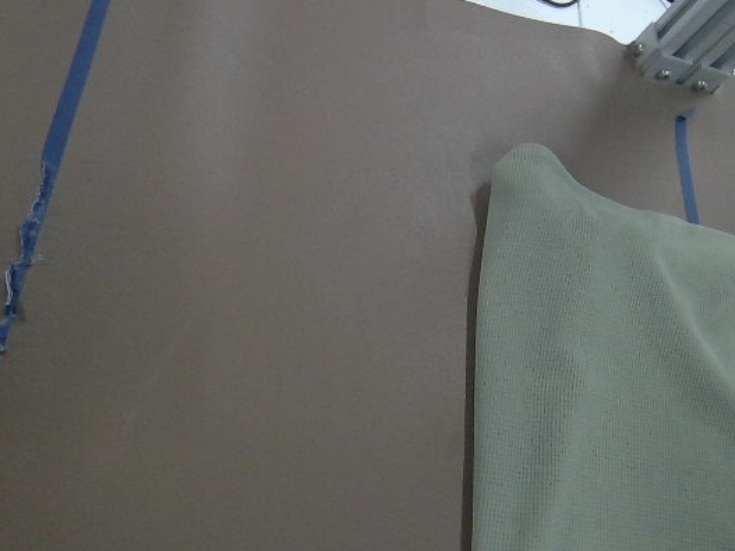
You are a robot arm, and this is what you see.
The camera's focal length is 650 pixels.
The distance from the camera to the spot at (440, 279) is 368 mm.
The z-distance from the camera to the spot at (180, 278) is 323 mm.
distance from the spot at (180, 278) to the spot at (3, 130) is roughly 119 mm
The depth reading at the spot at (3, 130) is 327 mm.
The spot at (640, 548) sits 332 mm from the camera.
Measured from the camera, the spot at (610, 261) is 402 mm away.
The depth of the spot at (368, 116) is 399 mm.
